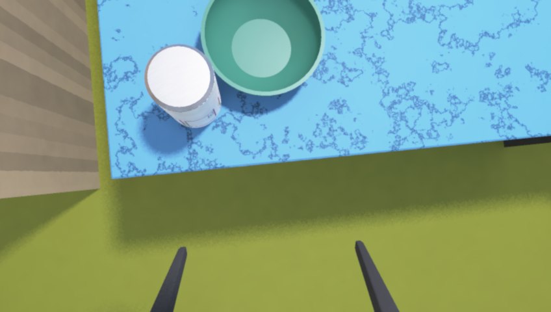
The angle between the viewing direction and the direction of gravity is 7 degrees.
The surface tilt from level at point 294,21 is 47 degrees.
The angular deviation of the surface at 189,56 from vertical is 90 degrees.
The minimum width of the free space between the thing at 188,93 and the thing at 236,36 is 0.006 m.
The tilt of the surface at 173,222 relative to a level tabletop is 0 degrees.
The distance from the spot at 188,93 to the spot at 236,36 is 0.163 m.
